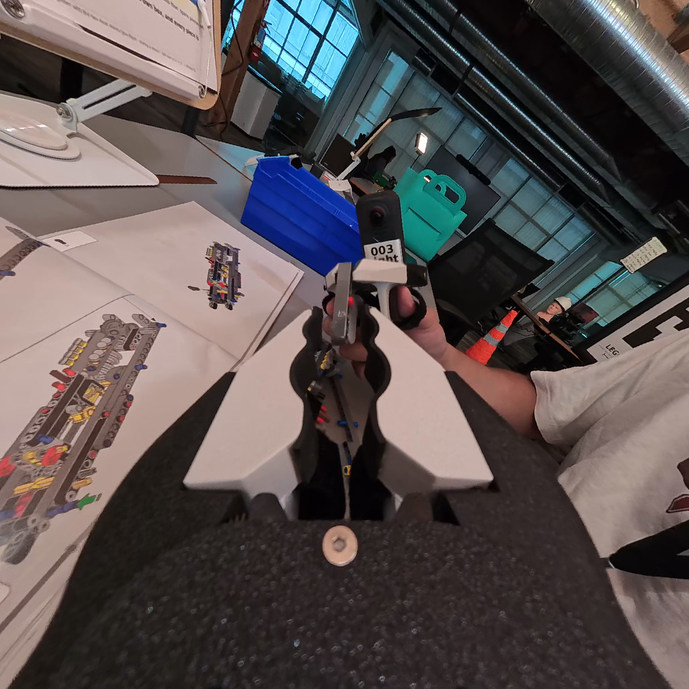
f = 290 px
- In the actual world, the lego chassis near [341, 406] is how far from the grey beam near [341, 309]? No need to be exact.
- about 17 cm
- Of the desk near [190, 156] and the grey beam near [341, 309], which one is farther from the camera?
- the desk
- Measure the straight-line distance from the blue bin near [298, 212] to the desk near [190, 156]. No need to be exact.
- about 30 cm
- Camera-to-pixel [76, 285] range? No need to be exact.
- about 20 cm
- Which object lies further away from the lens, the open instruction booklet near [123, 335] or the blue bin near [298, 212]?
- the blue bin
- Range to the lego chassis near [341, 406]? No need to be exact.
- about 31 cm
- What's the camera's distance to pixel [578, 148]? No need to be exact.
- about 429 cm
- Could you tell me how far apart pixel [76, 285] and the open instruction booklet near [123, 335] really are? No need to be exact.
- about 5 cm
